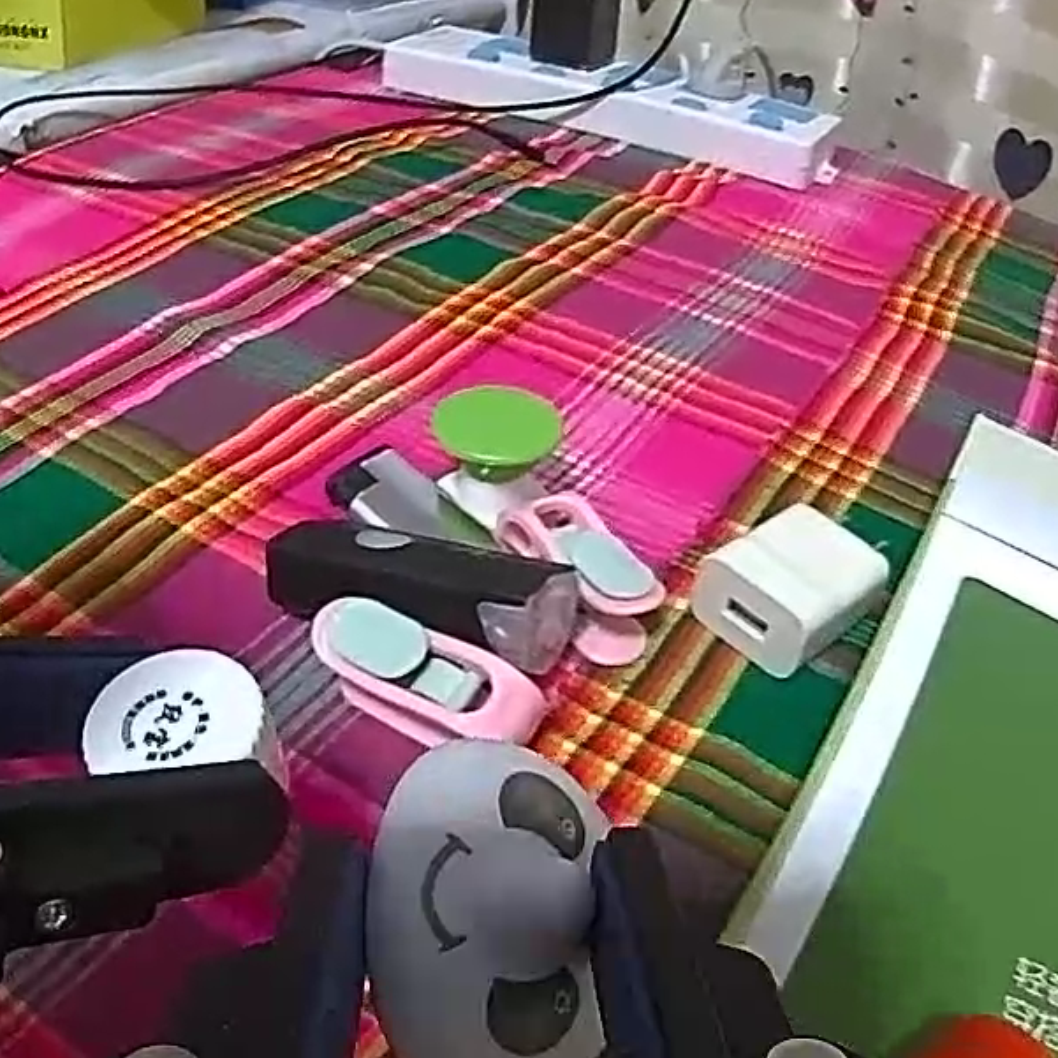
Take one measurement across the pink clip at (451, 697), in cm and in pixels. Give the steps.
Actual size ≈ 5.1 cm
Edges: (311, 631), (531, 734)
Size in the image = √((531 - 311)² + (734 - 631)²) = 243 px
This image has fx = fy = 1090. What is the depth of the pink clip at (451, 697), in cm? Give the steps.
Distance = focal length × actual size / size in the image = 1090 × 5.1 / 243 = 22.9 cm
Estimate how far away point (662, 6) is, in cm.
70.9
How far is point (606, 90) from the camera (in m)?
0.521
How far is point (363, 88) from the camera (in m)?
0.582
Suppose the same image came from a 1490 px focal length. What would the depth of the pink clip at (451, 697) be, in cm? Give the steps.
Distance = focal length × actual size / size in the image = 1490 × 5.1 / 243 = 31.3 cm
